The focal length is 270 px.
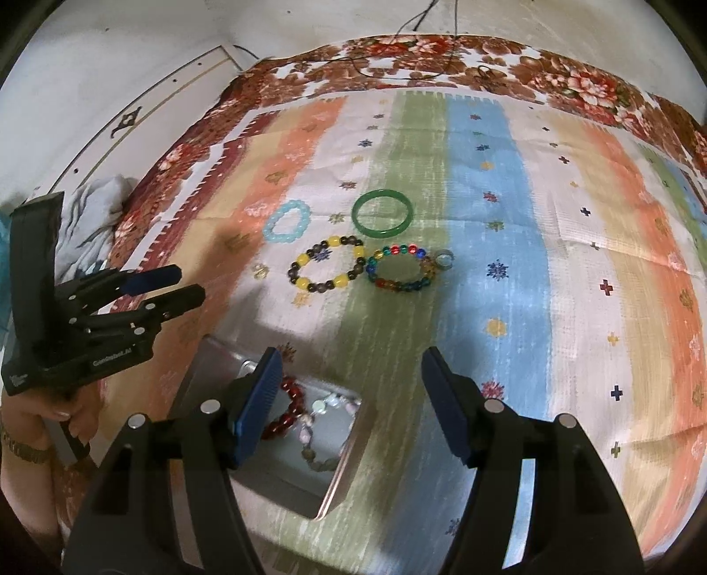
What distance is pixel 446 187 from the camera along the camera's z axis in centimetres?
31.8

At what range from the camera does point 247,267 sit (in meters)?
0.316

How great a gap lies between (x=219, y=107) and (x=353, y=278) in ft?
2.931

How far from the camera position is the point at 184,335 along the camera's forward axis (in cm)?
27.7

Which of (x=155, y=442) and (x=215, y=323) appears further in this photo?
(x=215, y=323)

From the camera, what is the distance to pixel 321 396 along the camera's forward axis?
220 millimetres

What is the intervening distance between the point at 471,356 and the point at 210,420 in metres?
0.206

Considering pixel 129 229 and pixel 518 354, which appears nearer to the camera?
pixel 518 354

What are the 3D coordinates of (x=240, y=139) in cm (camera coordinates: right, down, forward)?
(-25.5, -33.0, 51.2)

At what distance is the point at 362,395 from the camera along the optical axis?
0.716ft

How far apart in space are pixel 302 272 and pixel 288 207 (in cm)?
11.7

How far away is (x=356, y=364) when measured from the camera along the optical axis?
233 mm

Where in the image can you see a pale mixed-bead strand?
(316, 436)

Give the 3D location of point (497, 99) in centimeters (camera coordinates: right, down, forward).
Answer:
(31.8, -41.0, 43.0)

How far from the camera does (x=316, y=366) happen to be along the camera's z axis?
0.239 meters

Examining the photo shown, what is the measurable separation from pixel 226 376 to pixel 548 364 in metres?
0.292

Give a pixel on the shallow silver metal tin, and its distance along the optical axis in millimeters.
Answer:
(340,482), 137 millimeters

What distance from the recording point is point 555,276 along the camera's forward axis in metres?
0.225

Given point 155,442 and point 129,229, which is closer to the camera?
point 155,442

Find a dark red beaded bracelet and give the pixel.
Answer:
(290, 414)
